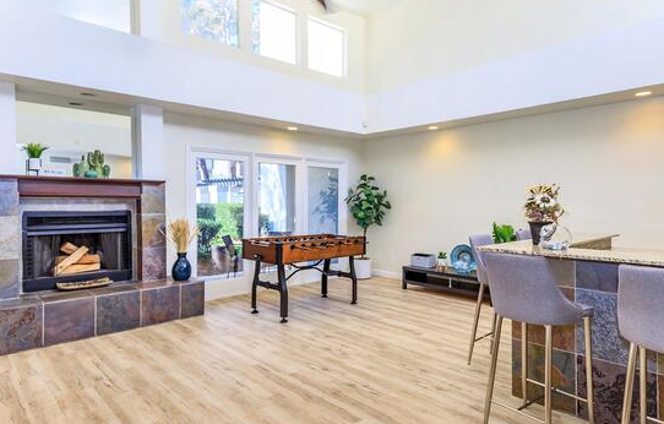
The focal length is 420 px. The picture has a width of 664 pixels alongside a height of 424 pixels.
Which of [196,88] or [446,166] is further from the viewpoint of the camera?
[446,166]

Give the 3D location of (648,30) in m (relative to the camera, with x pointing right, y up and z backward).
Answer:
(3.18, 1.83, -4.03)

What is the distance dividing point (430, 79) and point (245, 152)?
2923mm

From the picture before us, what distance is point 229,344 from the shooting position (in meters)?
3.94

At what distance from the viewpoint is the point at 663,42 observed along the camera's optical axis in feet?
12.9

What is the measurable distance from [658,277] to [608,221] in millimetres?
3670

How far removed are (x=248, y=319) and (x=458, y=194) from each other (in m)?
3.63

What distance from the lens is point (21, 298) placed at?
13.8 feet

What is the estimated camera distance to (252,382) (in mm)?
3105

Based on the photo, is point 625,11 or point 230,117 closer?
point 625,11

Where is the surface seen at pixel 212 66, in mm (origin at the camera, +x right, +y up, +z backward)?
(-1474, 1802, -5311)

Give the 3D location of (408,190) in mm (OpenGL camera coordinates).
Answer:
(1325, 366, -7088)

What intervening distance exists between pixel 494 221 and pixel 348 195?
270cm

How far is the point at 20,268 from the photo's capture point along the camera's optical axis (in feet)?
14.4

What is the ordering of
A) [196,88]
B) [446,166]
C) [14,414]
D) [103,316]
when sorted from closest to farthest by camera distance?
[14,414] → [103,316] → [196,88] → [446,166]

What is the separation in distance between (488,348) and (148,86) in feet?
14.7

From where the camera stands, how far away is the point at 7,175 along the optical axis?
4162 millimetres

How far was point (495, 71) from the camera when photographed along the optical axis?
5.25m

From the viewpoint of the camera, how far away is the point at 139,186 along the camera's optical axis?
16.6 feet

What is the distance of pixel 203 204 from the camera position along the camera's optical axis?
5.90 metres

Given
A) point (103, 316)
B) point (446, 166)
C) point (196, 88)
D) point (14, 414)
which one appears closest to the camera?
point (14, 414)

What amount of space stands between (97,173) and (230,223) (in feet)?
6.06

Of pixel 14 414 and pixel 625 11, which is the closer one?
pixel 14 414
